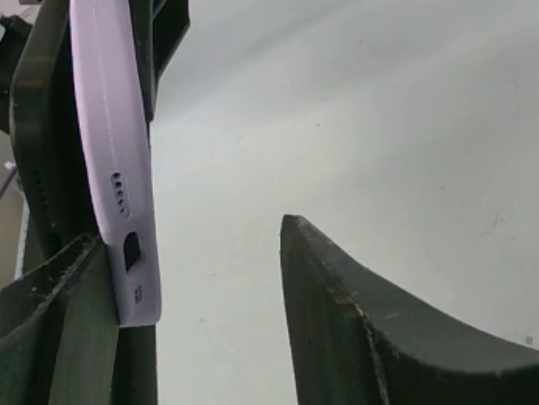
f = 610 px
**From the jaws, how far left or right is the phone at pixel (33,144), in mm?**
38 mm to the left, more or less.

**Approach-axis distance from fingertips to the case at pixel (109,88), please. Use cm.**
Approximately 1.3 cm.

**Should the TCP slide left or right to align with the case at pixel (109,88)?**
Left for the case at pixel (109,88).

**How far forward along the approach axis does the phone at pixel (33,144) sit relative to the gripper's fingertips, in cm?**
0.8 cm forward.

